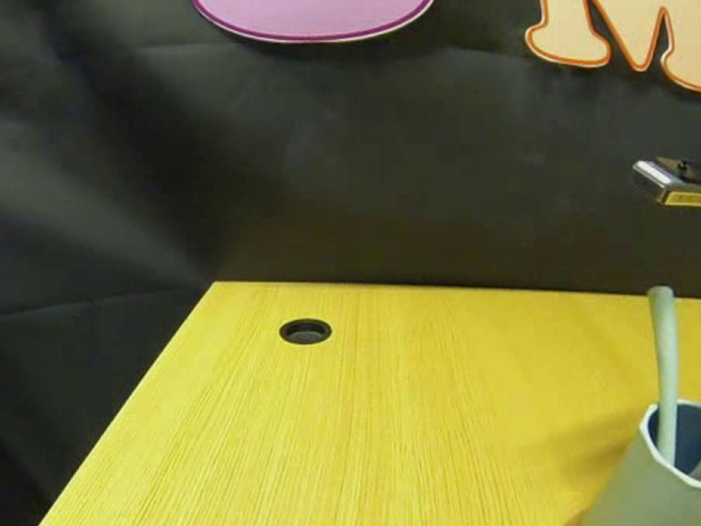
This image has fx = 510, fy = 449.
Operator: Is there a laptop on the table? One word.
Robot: No
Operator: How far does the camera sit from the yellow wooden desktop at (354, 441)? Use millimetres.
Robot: 339mm
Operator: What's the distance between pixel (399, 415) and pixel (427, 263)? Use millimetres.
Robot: 283mm
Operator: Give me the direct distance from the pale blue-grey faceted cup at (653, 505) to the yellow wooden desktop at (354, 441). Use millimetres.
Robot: 217mm
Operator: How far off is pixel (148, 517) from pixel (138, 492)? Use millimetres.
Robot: 26mm
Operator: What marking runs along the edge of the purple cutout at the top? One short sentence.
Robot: It has a darker purple line running just inside its edge.
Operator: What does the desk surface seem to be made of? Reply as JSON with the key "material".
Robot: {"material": "wood or wood-effect laminate"}
